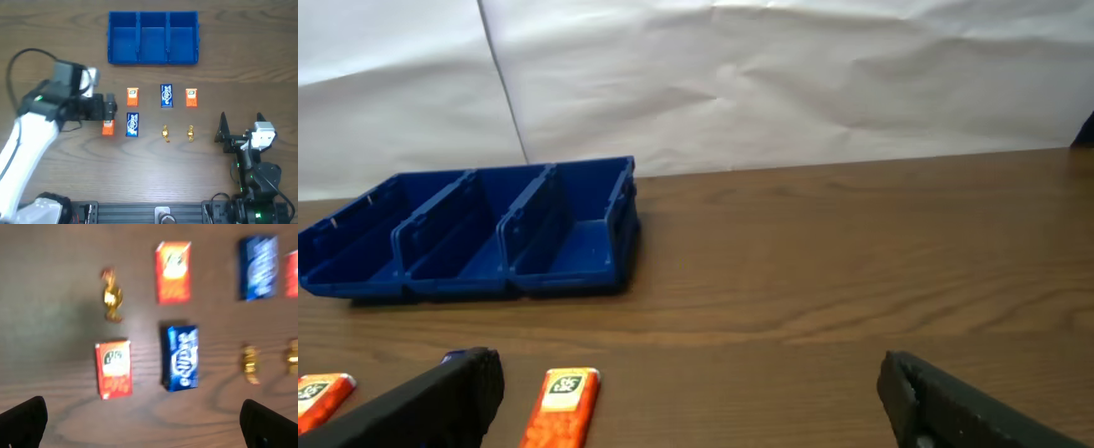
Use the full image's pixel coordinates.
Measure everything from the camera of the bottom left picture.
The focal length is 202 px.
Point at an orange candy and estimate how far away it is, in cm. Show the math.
Pixel: (113, 368)
Opposite edges: (112, 341), (115, 398)
Size in the image = sqrt((115 - 112)^2 + (398 - 341)^2) = 57 px
Real size: about 6.5 cm
Distance from the camera = focal length * real size / size in the image = 202 * 6.5 / 57 = 23.0 cm
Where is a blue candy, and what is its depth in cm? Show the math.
Pixel: (180, 356)
Opposite edges: (161, 356), (198, 355)
Size in the image = sqrt((198 - 161)^2 + (356 - 355)^2) = 37 px
Real size: about 4.3 cm
Distance from the camera = focal length * real size / size in the image = 202 * 4.3 / 37 = 23.5 cm
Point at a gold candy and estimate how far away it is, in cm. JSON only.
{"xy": [111, 295], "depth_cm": 22.3}
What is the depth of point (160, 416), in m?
0.259
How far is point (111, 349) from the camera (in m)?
0.222
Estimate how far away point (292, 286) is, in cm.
29.5
